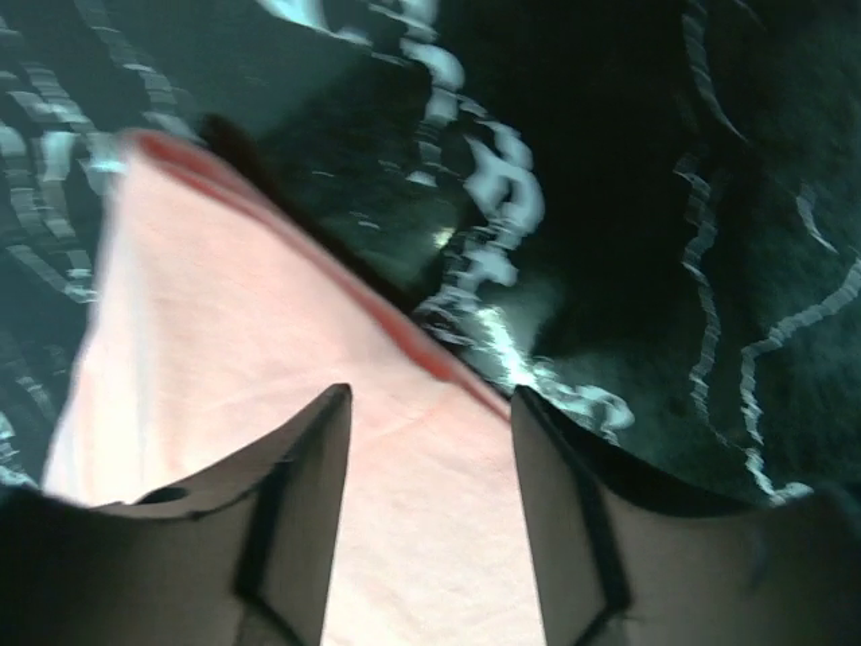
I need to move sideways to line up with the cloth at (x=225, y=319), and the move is 7.2 cm to the left.
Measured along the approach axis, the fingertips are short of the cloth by 4.0 cm.
